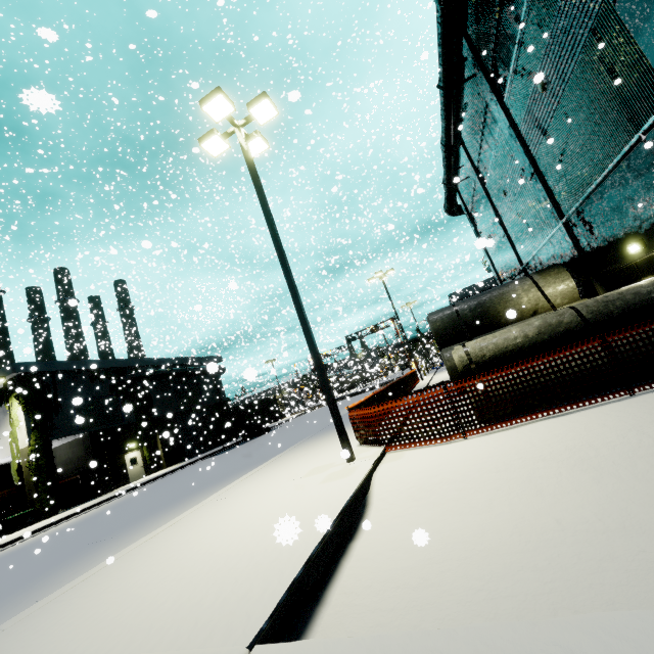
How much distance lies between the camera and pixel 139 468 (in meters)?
28.8

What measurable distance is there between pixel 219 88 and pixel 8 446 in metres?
29.2

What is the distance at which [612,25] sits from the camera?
7496 mm

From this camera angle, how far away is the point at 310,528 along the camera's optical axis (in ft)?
15.1

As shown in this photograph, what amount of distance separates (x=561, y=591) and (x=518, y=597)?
0.34m

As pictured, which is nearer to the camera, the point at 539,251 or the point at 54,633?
the point at 54,633

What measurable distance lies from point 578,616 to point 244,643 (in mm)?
2464

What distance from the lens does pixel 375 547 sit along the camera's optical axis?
444 cm

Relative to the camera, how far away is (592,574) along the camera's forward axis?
9.12ft

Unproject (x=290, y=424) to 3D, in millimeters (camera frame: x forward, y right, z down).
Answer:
(35438, -3931, 10576)

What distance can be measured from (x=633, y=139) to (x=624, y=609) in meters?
10.1

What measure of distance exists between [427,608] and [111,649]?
320 cm

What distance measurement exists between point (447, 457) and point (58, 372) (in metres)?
30.0

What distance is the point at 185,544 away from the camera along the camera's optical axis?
5.91 metres

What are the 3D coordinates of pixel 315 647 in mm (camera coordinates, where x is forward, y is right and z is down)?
(2348, -84, 2300)

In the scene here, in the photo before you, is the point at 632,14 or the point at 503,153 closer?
the point at 632,14

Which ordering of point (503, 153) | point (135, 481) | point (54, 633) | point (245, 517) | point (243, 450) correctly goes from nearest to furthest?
point (54, 633), point (245, 517), point (503, 153), point (243, 450), point (135, 481)

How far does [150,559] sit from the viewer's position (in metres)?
5.75

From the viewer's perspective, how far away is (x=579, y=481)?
4125 mm

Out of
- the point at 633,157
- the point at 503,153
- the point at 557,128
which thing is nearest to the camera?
the point at 633,157

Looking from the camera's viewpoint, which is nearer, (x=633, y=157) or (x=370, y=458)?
(x=370, y=458)

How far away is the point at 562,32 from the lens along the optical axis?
29.9 ft

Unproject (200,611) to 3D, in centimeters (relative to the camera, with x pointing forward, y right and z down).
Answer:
(343, -132, 299)
